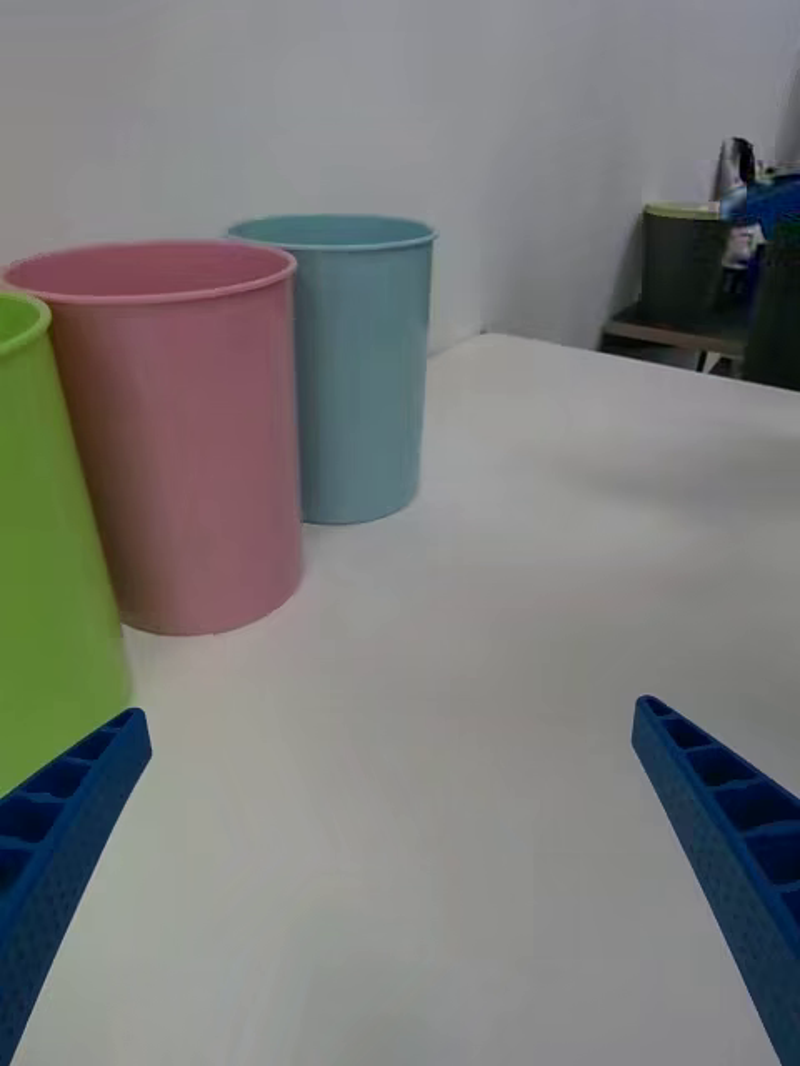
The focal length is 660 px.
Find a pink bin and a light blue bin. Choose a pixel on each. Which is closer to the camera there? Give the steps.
Pink bin: at (179, 390), depth ≈ 33.0 cm
Light blue bin: at (362, 305), depth ≈ 44.7 cm
Depths: 33.0 < 44.7
Closer: pink bin
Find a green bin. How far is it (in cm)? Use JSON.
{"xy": [62, 660], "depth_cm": 30.2}
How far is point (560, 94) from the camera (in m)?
0.934
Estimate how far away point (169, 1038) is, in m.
0.233
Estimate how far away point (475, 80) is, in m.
0.781
